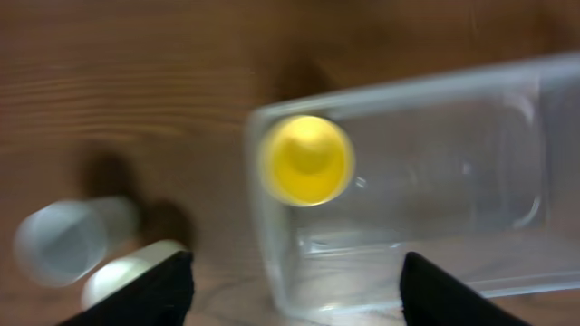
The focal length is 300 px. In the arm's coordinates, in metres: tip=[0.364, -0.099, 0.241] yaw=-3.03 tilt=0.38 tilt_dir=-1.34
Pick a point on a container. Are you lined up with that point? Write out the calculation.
Container: at (459, 195)
Going straight down, the gripper lands at: (301, 179)
Error right in the picture: about 0.185 m
Error up in the picture: about -0.022 m
Picture right, in the arm's axes = (cos(yaw), sin(yaw)) = (cos(-3.03), sin(-3.03)) = (-0.994, -0.111)
Picture up, in the arm's axes = (-sin(yaw), cos(yaw)) = (0.111, -0.994)
Move = error right * picture right + error up * picture up = 0.185 * (-0.994, -0.111) + (-0.022) * (0.111, -0.994) = (-0.186, 0.001) m
Goal = tip + move = (0.364, -0.099) + (-0.186, 0.001) = (0.178, -0.098) m
Length of the move = sqrt((-0.186)^2 + 0.001^2) = 0.186 m
Lined up (within 0.02 m)? 0.186 >= 0.02, so no
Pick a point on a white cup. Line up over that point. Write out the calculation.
White cup: at (69, 234)
Going straight down, the gripper lands at: (301, 179)
Error right in the picture: about -0.252 m
Error up in the picture: about -0.065 m
Picture right, in the arm's axes = (cos(yaw), sin(yaw)) = (cos(-3.03), sin(-3.03)) = (-0.994, -0.111)
Picture up, in the arm's axes = (-sin(yaw), cos(yaw)) = (0.111, -0.994)
Move = error right * picture right + error up * picture up = -0.252 * (-0.994, -0.111) + (-0.065) * (0.111, -0.994) = (0.243, 0.093) m
Goal = tip + move = (0.364, -0.099) + (0.243, 0.093) = (0.607, -0.006) m
Length of the move = sqrt(0.243^2 + 0.093^2) = 0.260 m
Lined up before moving (within 0.02 m)? 0.260 >= 0.02, so no
